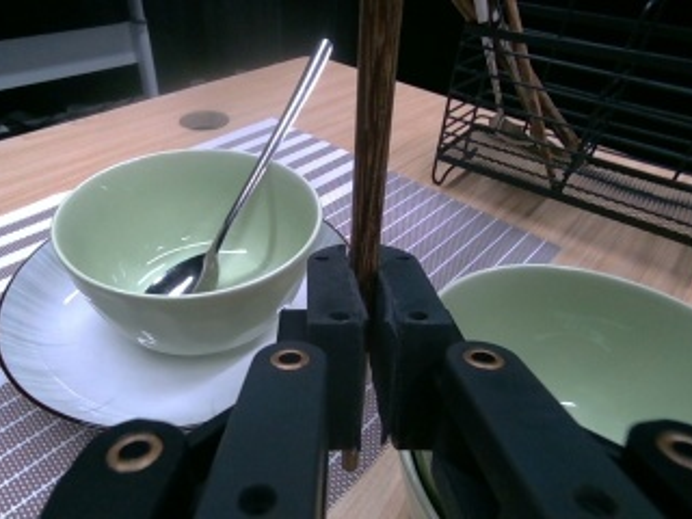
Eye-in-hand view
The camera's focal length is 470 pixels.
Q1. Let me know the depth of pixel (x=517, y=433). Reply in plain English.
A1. Maybe 5.8 centimetres.

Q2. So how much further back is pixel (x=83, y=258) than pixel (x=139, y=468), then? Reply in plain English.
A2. 19.7 centimetres behind.

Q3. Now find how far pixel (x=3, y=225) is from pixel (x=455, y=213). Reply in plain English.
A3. That's roughly 34.8 centimetres.

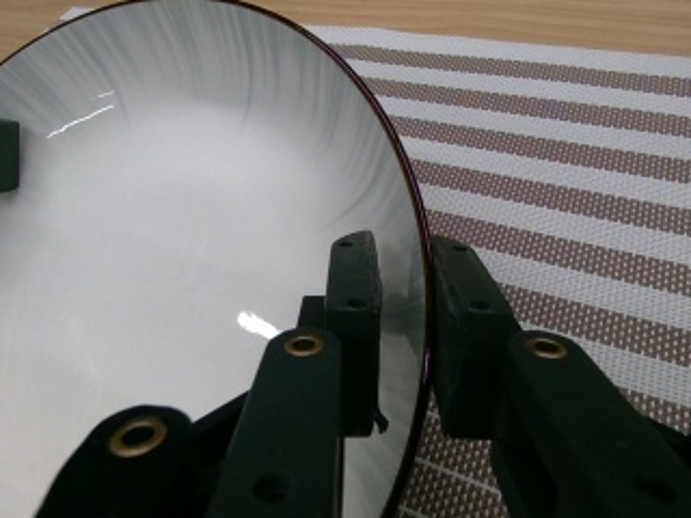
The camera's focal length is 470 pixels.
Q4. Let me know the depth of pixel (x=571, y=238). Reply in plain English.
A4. Maybe 15.3 centimetres.

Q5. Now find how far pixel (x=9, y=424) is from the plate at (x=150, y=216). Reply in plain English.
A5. That's roughly 8.2 centimetres.

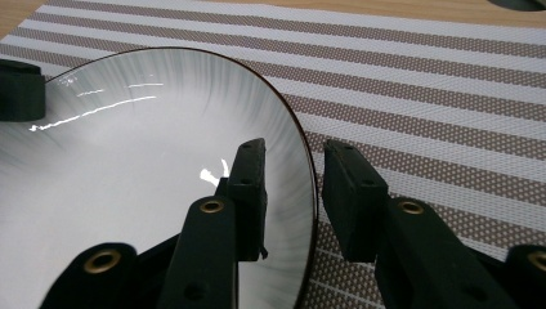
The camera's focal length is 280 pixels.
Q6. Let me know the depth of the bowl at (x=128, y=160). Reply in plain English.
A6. Maybe 15.5 centimetres.

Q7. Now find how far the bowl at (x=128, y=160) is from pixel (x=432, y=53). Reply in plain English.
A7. That's roughly 18.7 centimetres.

